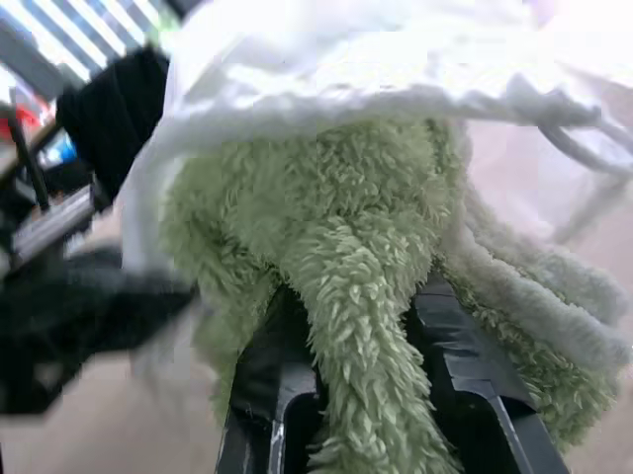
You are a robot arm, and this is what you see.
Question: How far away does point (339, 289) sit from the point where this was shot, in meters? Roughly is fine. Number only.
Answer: 0.06

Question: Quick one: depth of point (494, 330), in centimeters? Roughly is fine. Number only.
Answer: 8

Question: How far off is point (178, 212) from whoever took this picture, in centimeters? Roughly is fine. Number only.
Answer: 8

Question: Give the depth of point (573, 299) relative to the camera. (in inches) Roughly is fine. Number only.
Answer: 3

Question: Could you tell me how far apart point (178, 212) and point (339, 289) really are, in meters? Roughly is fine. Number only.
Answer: 0.04

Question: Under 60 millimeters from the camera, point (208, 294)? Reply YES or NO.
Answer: NO

